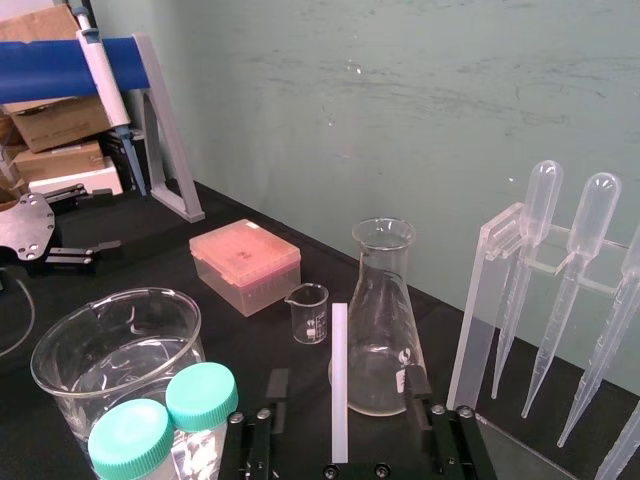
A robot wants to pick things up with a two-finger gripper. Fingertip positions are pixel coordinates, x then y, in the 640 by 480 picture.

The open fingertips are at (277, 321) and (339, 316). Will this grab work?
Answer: Yes

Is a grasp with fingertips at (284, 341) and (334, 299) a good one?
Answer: Yes

